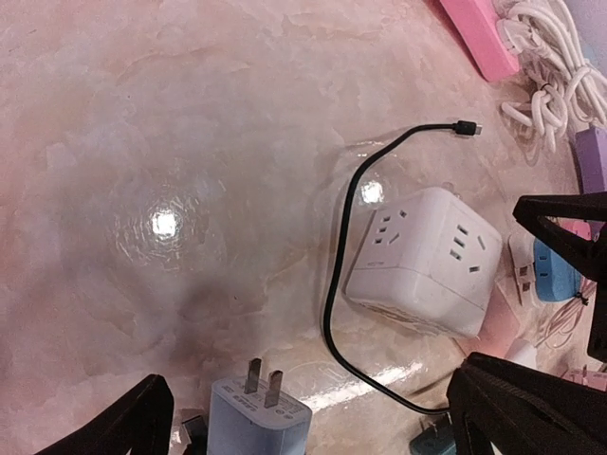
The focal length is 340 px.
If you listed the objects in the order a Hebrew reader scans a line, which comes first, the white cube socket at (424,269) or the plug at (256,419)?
the white cube socket
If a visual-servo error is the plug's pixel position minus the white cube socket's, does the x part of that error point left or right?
left
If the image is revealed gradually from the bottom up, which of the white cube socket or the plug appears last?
the white cube socket
